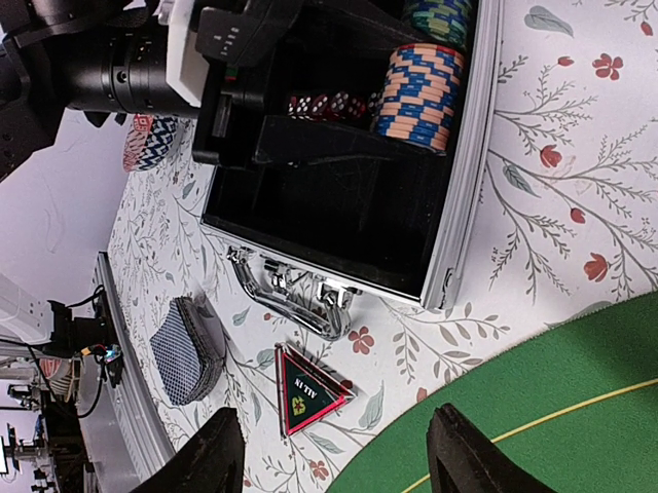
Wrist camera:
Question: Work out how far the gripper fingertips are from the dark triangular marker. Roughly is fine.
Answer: 5 inches

